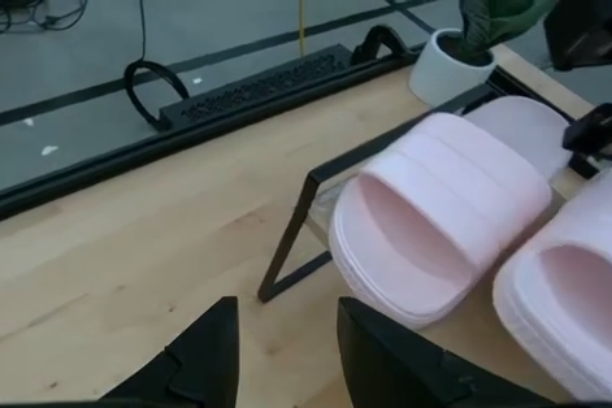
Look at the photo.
1. How far is the light pink slide at <577, 294> beyond where the jaws currently end, along the gripper axis, in centimetres? Digits only.
10.6
2. gripper has to go left to reach the light pink slide at <577, 294>?
no
